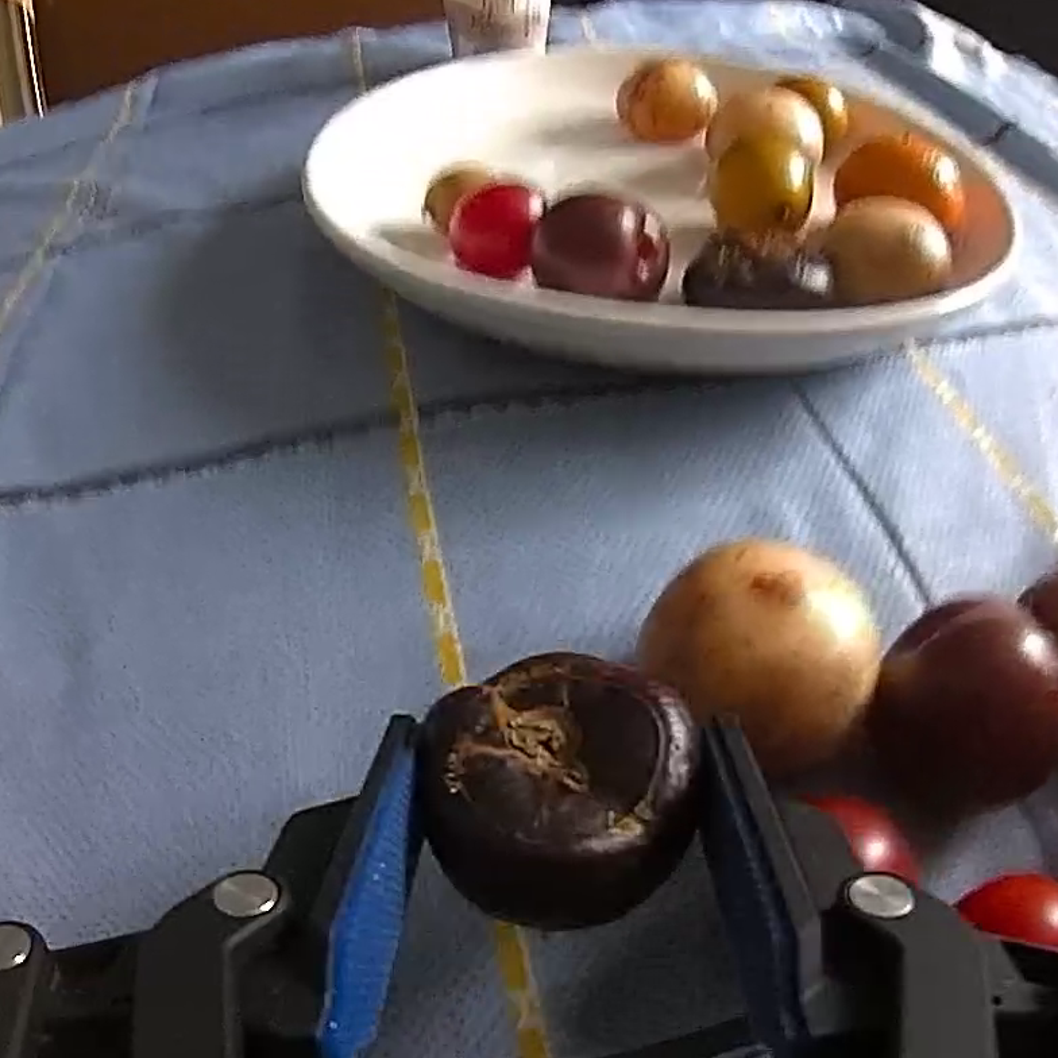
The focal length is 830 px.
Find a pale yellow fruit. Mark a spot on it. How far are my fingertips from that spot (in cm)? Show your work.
Where the fingertips would meet: pixel (559, 753), depth ≈ 13.1 cm
Pale yellow fruit: pixel (763, 653), depth ≈ 13.2 cm
Ahead = object depth - fingertip depth = 13.2 - 13.1 = 0.1 cm
Right of the fingertips ≈ 3.3 cm
Down from the fingertips ≈ -1.6 cm
Distance = √(ahead² + right² + down²) = √(0.1² + 3.3² + (-1.6)²) = 3.7 cm
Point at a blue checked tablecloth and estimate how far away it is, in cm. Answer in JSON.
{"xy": [101, 593], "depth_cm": 17.9}
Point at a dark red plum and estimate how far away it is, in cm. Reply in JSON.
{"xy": [972, 701], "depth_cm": 12.7}
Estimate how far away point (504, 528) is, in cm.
19.3
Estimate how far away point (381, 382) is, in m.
0.23
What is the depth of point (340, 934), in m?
0.07
